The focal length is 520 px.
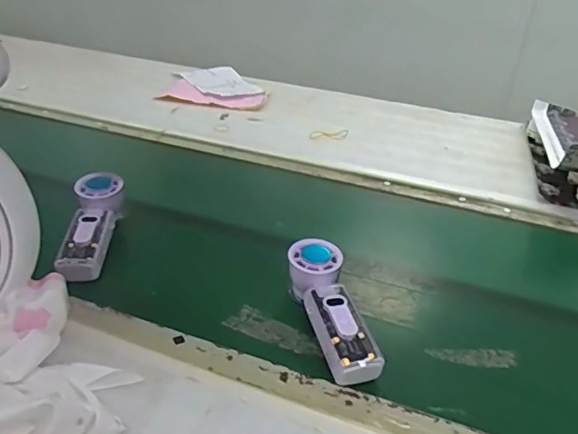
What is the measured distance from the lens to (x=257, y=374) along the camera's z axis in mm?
480

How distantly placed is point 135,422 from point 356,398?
189 millimetres

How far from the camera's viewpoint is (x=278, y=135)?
100.0 cm

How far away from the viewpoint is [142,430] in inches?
16.22

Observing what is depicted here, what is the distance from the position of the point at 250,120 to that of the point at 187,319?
1.805 ft

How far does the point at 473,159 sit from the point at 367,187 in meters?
0.22

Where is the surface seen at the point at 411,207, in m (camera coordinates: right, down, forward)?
(0.197, -0.015, 0.834)

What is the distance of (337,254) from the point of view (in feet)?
1.87

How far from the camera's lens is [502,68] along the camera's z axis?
2023 millimetres

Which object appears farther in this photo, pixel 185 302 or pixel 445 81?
pixel 445 81

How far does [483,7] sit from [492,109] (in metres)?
0.40

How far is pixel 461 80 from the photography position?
208.5 centimetres

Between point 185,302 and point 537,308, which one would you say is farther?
point 537,308

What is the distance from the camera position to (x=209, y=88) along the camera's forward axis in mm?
1218

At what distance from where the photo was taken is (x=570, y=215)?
0.78 m

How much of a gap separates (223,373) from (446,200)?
1.630 feet

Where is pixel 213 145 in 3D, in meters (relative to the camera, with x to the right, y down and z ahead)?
(-0.137, -0.130, 0.943)

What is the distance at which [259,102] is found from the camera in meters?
1.16

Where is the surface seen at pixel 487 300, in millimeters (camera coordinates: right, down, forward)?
(295, 124, 768)

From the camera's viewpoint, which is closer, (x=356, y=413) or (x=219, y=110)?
(x=356, y=413)

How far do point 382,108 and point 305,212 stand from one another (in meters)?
0.41

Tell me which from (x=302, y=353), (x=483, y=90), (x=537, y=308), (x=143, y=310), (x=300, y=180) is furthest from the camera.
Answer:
(x=483, y=90)

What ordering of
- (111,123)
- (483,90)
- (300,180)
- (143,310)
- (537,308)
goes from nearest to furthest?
(143,310) → (537,308) → (300,180) → (111,123) → (483,90)
